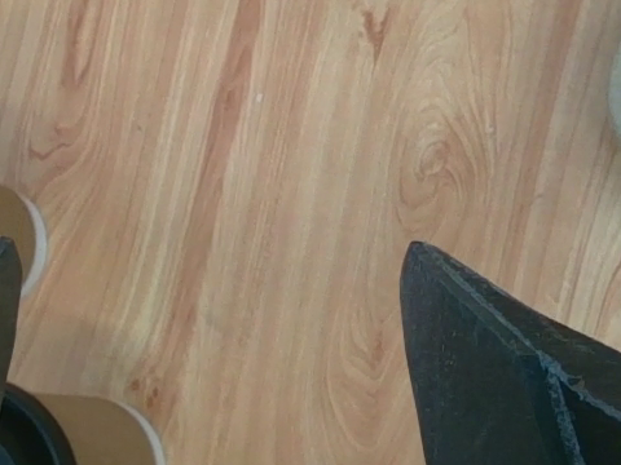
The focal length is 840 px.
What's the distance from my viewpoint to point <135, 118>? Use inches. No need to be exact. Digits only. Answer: 16
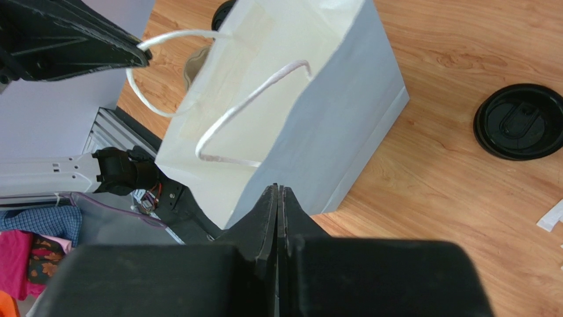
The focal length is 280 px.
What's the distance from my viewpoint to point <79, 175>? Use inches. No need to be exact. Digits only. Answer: 19
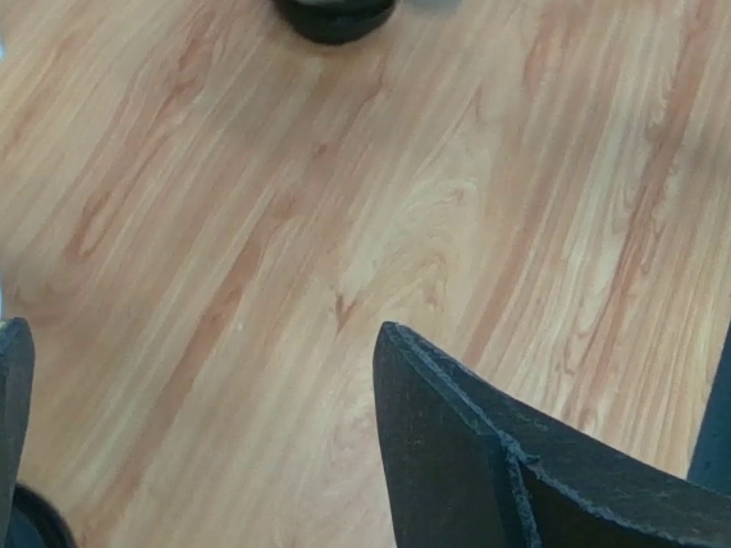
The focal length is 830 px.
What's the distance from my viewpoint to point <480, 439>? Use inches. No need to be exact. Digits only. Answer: 4
